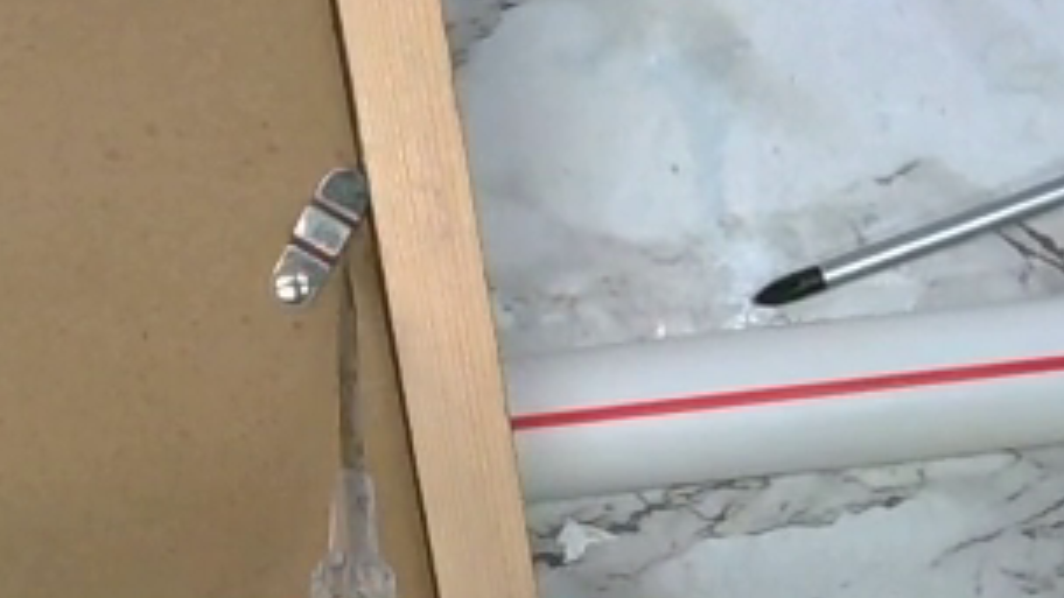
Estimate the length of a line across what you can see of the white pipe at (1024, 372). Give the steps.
Real size ≈ 2.4 cm
Edges: (1017, 303), (1033, 445)
Size in pixels = √((1033 - 1017)² + (445 - 303)²) = 143 px
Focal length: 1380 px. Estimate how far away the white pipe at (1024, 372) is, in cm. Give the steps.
Depth = focal length × real size / size in pixels = 1380 × 2.4 / 143 = 23.2 cm
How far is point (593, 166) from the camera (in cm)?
24.7
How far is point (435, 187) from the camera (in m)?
0.19
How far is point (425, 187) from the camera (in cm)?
18.8
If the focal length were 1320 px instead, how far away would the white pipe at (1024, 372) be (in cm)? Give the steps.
Depth = focal length × real size / size in pixels = 1320 × 2.4 / 143 = 22.2 cm
